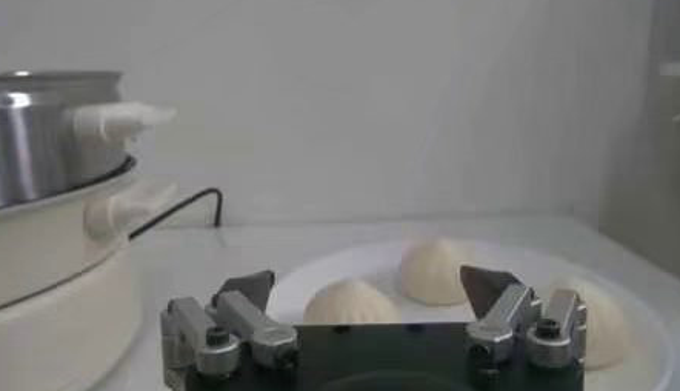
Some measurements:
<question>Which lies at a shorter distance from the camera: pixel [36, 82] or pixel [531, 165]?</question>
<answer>Closer: pixel [36, 82]</answer>
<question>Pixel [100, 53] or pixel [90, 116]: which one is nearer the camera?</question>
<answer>Pixel [90, 116].</answer>
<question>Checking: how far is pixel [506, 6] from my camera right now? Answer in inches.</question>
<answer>Its depth is about 26.3in.</answer>
